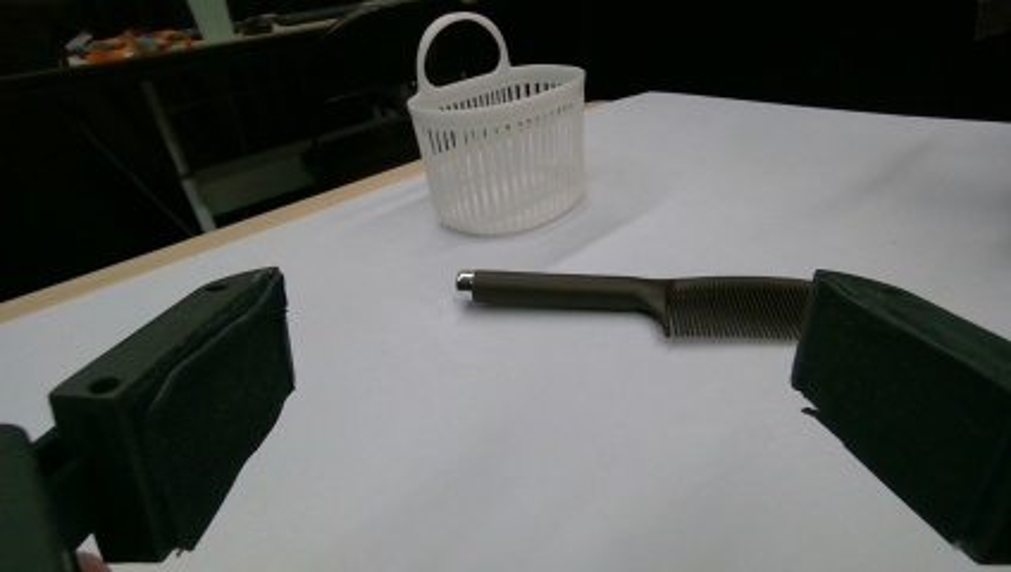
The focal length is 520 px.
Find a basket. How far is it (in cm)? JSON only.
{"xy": [497, 120], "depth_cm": 32.8}
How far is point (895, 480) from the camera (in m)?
0.074
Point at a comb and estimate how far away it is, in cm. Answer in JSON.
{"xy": [714, 306], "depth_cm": 26.9}
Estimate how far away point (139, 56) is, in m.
0.963
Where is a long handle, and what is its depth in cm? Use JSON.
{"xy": [497, 287], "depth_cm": 29.0}
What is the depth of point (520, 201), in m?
0.366
